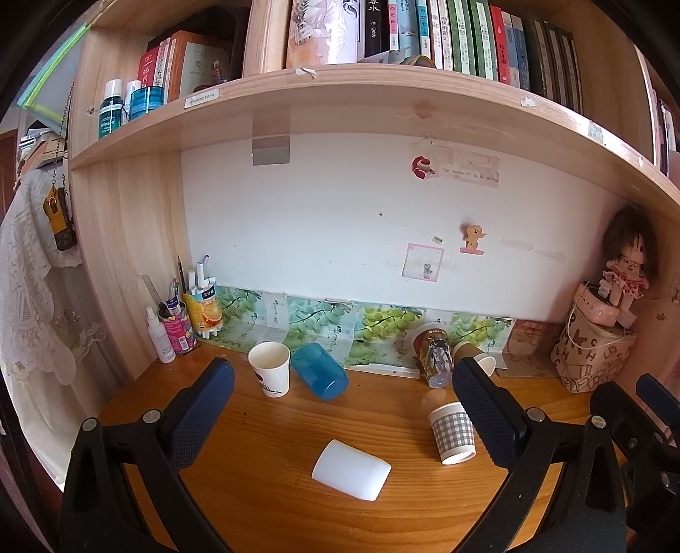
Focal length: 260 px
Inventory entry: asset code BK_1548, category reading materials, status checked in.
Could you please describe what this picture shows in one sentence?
It shows a wooden desk with several cups on it, some lying on their sides, beneath a shelf of books, with dark gripper parts visible in the foreground.

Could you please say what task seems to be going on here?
It looks as though a robot or hand-held gripper may be about to pick up or tidy items on a desk.

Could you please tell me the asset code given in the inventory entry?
The asset code is BK_1548.

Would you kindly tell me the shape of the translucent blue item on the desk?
It is roughly cylindrical, like a tumbler.

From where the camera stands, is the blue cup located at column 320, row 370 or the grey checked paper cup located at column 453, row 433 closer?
the grey checked paper cup

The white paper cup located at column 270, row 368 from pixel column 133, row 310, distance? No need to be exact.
326 mm

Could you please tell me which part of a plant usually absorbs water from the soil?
The roots usually absorb water from the soil.

